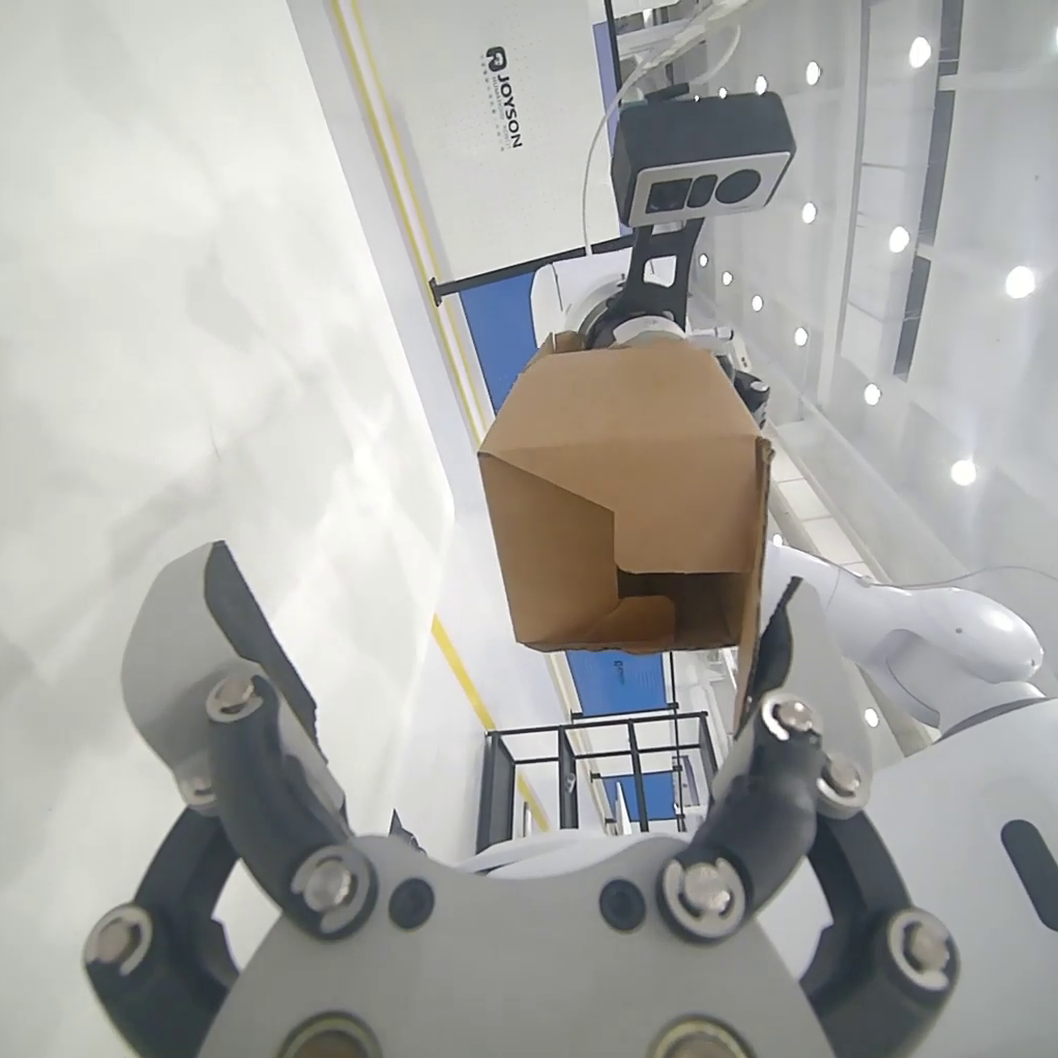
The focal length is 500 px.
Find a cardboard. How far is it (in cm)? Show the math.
Pixel: (623, 468)
Edge pixels: (484, 490), (767, 516)
Apparent span = √((767 − 484)² + (516 − 490)²) = 284 px
True span ≈ 7.6 cm
Distance from the camera = focal length × true span / apparent span = 500 × 7.6 / 284 = 13.4 cm
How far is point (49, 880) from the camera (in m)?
0.15
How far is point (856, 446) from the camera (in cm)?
491.6
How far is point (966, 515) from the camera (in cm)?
388.4
